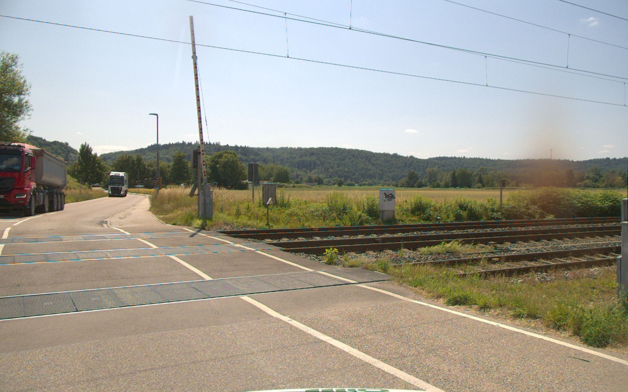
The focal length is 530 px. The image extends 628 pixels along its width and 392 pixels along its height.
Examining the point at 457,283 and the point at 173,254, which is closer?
the point at 457,283

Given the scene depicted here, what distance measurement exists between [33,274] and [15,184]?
18.8 m

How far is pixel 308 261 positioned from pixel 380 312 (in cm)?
461

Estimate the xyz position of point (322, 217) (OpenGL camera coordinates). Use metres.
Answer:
(0.15, -1.04, -23.68)

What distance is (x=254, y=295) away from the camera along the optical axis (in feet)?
26.0

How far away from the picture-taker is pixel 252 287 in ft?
28.0

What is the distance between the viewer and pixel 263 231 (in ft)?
62.3

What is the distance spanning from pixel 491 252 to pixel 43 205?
25.1m

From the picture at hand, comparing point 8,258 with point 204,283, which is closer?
point 204,283

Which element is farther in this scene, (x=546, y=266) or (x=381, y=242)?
(x=381, y=242)

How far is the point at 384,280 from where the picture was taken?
368 inches

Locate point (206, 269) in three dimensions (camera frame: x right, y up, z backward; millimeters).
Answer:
(-2179, -1417, -10210)

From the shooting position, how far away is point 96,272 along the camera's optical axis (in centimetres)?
971

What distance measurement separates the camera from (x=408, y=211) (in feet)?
88.4

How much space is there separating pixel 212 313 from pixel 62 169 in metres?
32.7

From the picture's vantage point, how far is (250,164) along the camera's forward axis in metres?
24.4

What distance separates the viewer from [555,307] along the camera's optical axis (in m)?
6.10

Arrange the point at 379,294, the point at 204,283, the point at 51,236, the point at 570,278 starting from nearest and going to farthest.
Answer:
the point at 379,294
the point at 204,283
the point at 570,278
the point at 51,236

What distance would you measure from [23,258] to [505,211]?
24.5m

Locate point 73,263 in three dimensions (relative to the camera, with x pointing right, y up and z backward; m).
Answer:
(-5.01, -1.37, -10.77)

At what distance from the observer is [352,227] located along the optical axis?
68.5 feet

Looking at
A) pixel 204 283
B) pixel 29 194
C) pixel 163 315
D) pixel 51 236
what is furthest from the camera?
pixel 29 194

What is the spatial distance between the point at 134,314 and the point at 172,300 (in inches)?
36.9
